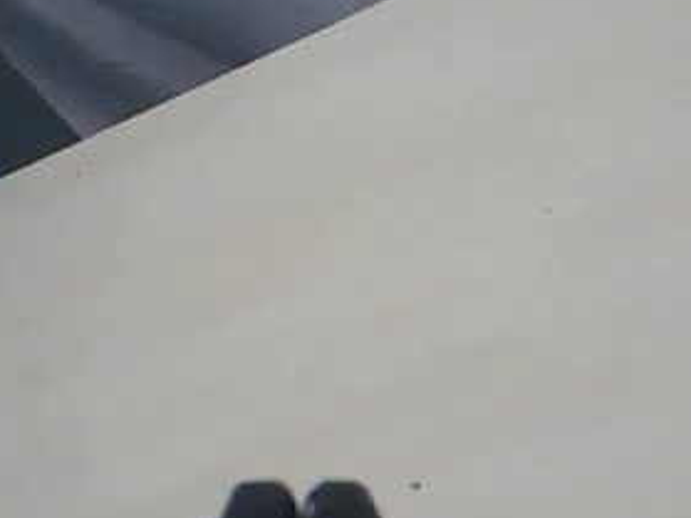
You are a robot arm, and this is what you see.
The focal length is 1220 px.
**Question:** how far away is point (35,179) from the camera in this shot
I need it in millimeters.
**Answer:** 673 mm

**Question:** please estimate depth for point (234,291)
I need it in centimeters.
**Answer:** 49.5 cm

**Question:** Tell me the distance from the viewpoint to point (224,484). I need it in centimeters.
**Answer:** 40.3 cm

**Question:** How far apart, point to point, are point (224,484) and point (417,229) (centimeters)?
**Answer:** 13.2 cm

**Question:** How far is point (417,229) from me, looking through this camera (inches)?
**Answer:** 18.7 in

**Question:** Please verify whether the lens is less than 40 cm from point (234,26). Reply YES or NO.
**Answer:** NO

